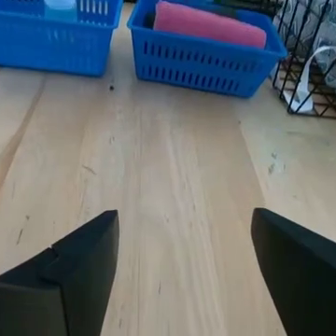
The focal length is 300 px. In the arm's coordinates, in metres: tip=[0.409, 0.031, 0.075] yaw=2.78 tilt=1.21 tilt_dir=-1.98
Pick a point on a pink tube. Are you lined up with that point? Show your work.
Pink tube: at (210, 21)
Where the gripper would land if lowered vertically: (161, 310)
Offset right in the image ≈ 0.038 m
Offset up in the image ≈ 0.229 m
Image right, in the arm's axes = (cos(yaw), sin(yaw)) = (cos(2.78), sin(2.78)) = (-0.935, 0.354)
Image up, in the arm's axes = (-sin(yaw), cos(yaw)) = (-0.354, -0.935)
Move = offset right × image right + offset up × image up = 0.038 × (-0.935, 0.354) + 0.229 × (-0.354, -0.935) = (-0.117, -0.201) m
Goal = tip + move = (0.409, 0.031) + (-0.117, -0.201) = (0.292, -0.170) m
Distance to move = √((-0.117)² + (-0.201)²) = 0.233 m
Lined up (within 0.02 m)? 0.233 ≥ 0.02, so no
